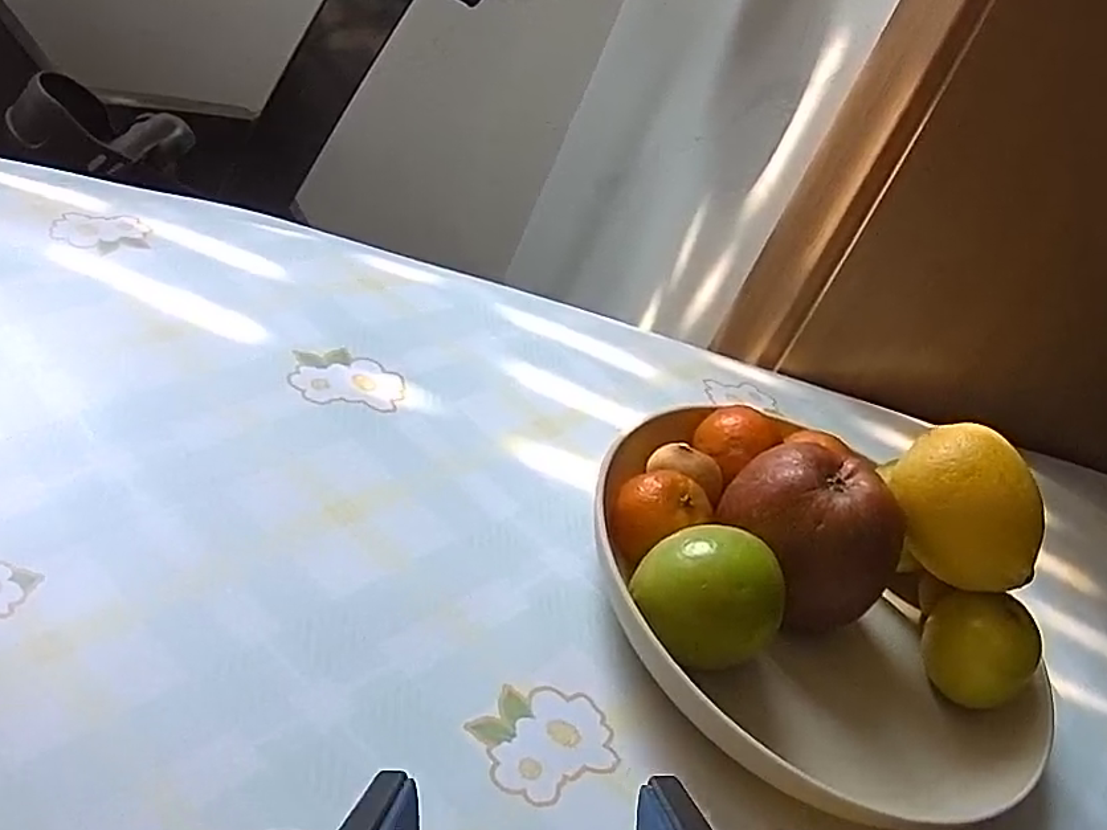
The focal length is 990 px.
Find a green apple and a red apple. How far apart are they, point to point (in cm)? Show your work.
Green apple: at (707, 589), depth ≈ 29.4 cm
Red apple: at (817, 506), depth ≈ 31.9 cm
Difference across the image ≈ 5.0 cm
Depth difference = 31.9 - 29.4 = 2.5 cm
Distance = √(difference across the image² + depth difference²) = √(5.0² + 2.5²) = 5.6 cm
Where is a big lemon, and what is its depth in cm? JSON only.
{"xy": [964, 487], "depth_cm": 32.2}
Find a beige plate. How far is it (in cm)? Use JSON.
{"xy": [840, 720], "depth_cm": 32.8}
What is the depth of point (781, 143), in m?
0.587
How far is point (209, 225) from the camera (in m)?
0.419
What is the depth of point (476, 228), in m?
1.115
